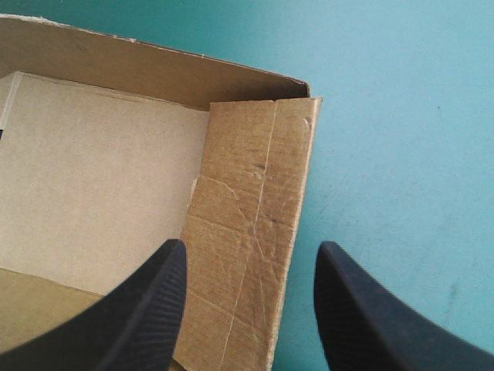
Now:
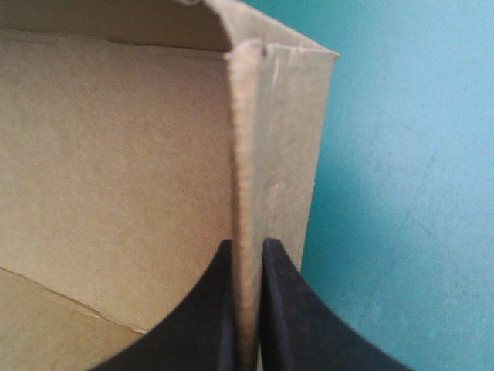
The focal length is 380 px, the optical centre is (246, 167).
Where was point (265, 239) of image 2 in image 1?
moved
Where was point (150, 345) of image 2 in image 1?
on the gripper
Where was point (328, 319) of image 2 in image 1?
on the gripper
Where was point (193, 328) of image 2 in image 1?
on the gripper
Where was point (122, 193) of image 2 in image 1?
out of view
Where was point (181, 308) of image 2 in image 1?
on the gripper
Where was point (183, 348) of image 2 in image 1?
on the gripper
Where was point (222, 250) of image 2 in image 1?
on the gripper
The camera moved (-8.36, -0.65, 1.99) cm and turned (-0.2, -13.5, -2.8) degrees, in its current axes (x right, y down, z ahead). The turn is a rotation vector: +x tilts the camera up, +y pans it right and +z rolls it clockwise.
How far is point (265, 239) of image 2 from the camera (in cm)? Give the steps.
In image 1: it moved, so can't triangulate
Depth by eye ≈ 11.5 cm
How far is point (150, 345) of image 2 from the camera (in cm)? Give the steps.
In image 1: it moves with the camera, so can't triangulate
Depth by eye ≈ 6.6 cm
